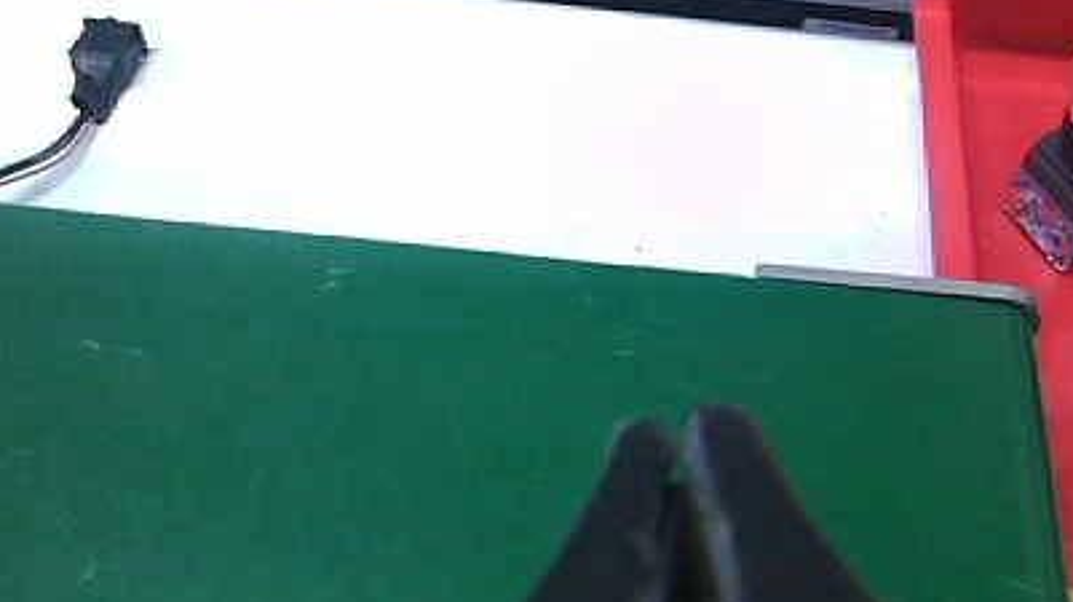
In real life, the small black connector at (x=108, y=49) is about 1.4 in long.
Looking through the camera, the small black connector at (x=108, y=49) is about 18.8 in away.
